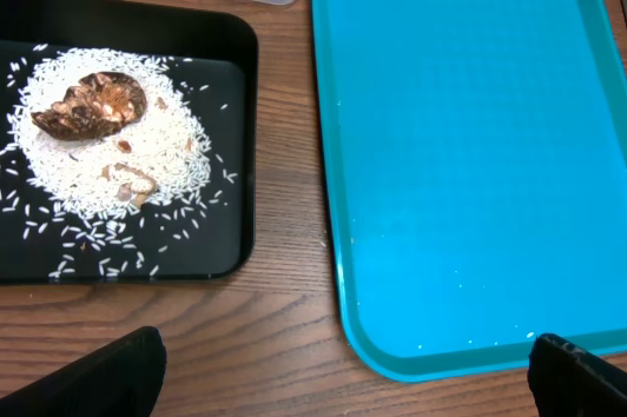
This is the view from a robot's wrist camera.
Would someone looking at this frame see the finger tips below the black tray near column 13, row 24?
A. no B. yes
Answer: B. yes
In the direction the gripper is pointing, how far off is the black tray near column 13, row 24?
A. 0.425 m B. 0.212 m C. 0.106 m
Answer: B. 0.212 m
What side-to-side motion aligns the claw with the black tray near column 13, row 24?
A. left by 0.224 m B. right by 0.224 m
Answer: A. left by 0.224 m
